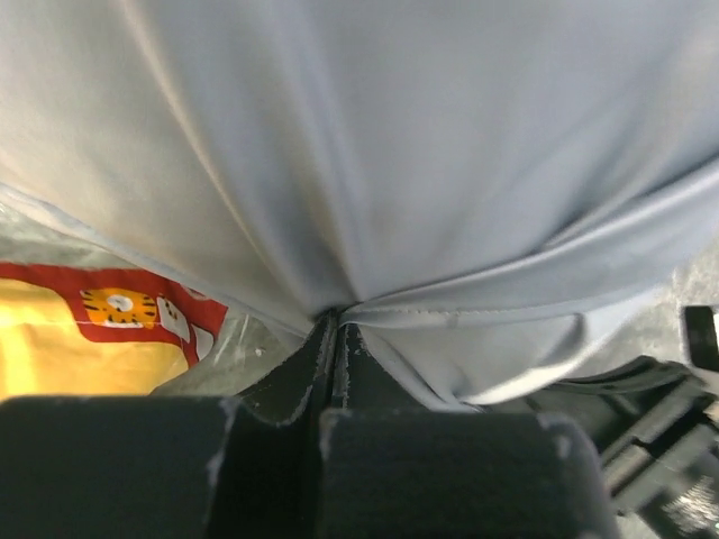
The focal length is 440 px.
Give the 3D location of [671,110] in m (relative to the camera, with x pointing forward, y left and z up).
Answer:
(0.112, -0.081, 0.042)

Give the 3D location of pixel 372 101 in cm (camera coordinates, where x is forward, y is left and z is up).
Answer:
(11.0, -0.4, 4.3)

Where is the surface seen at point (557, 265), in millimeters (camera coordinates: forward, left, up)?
(131, -60, 2)

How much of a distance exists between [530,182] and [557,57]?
31 mm

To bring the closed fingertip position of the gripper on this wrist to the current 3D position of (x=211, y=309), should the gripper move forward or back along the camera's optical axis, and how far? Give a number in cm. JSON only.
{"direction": "forward", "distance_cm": 5.8}

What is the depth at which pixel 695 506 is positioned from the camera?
232 mm

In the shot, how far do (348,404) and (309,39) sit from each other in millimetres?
82

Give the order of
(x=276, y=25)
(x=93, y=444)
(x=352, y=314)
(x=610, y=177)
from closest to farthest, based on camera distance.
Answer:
1. (x=93, y=444)
2. (x=276, y=25)
3. (x=610, y=177)
4. (x=352, y=314)

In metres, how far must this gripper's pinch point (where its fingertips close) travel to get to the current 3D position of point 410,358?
0.027

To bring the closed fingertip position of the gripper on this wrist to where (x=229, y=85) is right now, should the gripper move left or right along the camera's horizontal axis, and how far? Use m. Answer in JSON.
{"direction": "left", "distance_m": 0.025}

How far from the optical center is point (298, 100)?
109mm

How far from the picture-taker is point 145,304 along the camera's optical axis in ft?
0.562

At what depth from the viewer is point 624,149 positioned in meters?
0.118

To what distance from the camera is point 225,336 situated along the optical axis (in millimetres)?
217

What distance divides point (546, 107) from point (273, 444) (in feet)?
0.347

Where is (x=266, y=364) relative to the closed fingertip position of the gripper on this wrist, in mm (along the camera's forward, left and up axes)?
(78, 41, -30)

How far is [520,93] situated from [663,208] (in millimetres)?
54

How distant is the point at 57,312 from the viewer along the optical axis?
149 mm

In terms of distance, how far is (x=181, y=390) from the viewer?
0.207 metres

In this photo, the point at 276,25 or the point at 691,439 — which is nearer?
the point at 276,25

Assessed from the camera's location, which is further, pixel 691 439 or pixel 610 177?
pixel 691 439

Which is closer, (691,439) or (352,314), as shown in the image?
(352,314)

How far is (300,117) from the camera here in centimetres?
11.1

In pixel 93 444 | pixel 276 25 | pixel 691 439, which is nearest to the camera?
pixel 93 444

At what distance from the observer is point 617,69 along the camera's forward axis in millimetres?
108
